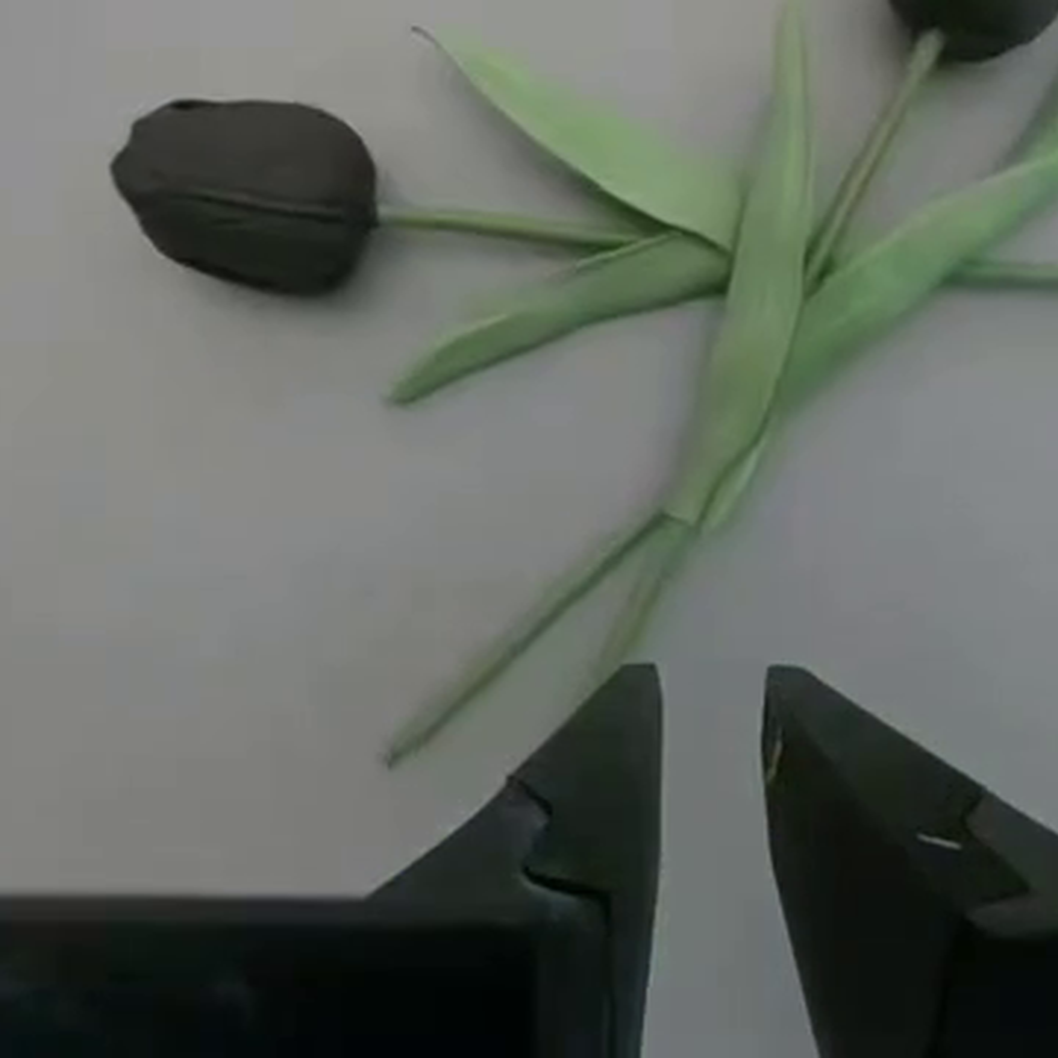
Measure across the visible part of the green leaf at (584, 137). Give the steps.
Real size ≈ 6.6 cm
Edges: (455, 65), (735, 221)
Apparent size = √((735 − 455)² + (221 − 65)²) = 321 px
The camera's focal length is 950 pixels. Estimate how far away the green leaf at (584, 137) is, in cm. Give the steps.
Depth = focal length × real size / apparent size = 950 × 6.6 / 321 = 19.5 cm
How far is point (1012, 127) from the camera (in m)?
0.202
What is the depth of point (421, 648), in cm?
21.0
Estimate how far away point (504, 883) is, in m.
0.059
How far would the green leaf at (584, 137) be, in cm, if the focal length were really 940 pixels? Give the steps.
Depth = focal length × real size / apparent size = 940 × 6.6 / 321 = 19.3 cm
